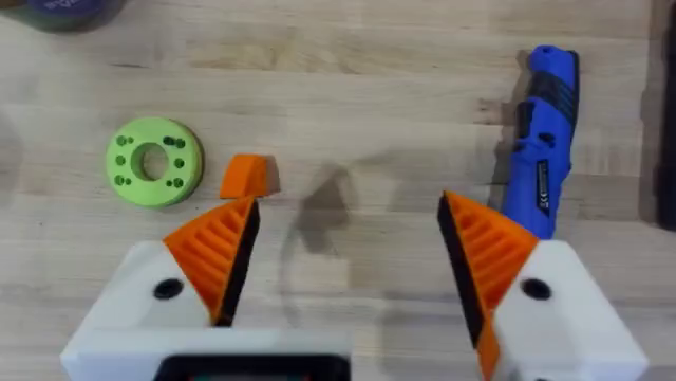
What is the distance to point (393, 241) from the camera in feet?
1.278

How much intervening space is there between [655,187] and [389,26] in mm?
312

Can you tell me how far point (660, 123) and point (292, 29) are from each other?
383 millimetres

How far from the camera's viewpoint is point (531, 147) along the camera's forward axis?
0.352 meters

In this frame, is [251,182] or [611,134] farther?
[611,134]

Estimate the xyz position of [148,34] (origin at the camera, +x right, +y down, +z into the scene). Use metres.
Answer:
(-0.199, -0.154, 0.396)

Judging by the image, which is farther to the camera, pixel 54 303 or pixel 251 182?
pixel 54 303

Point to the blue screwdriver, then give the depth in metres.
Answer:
(544, 127), 0.351 metres

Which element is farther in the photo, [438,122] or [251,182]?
[438,122]

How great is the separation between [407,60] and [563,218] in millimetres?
223

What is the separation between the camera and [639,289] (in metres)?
0.385

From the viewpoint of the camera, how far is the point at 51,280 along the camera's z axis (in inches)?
15.54

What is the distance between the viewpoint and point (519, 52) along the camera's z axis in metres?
0.390

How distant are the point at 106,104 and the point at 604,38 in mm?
511

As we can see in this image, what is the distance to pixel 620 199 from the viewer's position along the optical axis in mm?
387

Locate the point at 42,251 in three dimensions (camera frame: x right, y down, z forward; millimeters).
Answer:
(-307, 68, 395)

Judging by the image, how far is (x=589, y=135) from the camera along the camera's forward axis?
0.388 m

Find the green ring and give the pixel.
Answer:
[153, 162]

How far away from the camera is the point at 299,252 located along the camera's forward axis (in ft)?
1.283
